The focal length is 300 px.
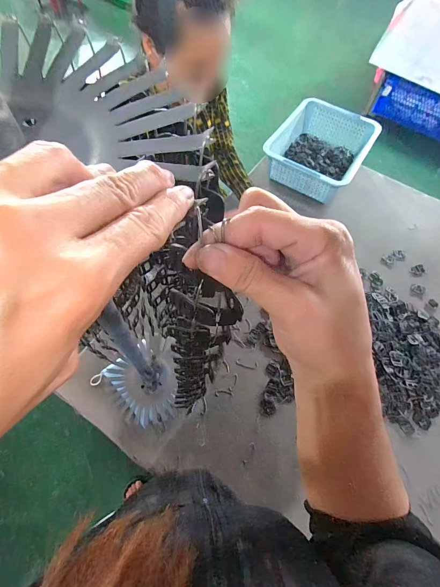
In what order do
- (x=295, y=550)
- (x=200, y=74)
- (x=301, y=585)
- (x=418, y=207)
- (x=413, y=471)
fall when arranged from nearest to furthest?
(x=301, y=585) < (x=295, y=550) < (x=200, y=74) < (x=413, y=471) < (x=418, y=207)

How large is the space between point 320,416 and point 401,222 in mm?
1047

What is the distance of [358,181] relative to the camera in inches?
42.24

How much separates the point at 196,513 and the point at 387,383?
65.4cm

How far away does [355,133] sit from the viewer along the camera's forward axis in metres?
1.125

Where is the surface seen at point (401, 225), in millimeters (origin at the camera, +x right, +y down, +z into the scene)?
(616, -233, 1016)

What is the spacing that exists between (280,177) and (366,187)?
32.0 centimetres

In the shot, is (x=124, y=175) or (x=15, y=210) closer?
(x=15, y=210)

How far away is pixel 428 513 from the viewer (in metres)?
0.633

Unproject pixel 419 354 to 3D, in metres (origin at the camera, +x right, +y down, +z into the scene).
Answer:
(0.520, 0.159, 0.780)

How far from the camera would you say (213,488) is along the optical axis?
0.413m

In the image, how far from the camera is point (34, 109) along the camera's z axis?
17.1 cm

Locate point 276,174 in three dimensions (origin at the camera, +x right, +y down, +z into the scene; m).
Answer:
(0.195, -0.413, 1.039)

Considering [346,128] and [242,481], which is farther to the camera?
[346,128]

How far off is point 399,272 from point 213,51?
0.771m

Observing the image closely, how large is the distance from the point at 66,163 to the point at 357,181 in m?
1.169

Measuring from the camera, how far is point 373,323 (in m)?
0.808

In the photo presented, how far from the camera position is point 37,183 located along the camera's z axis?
9.5 centimetres

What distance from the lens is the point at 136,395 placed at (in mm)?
679

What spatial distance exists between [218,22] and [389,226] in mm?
788

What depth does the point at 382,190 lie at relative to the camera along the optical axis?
42.70 inches

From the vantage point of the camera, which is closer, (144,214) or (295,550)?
(144,214)

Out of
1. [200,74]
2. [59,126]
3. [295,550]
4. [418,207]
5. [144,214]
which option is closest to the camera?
[144,214]
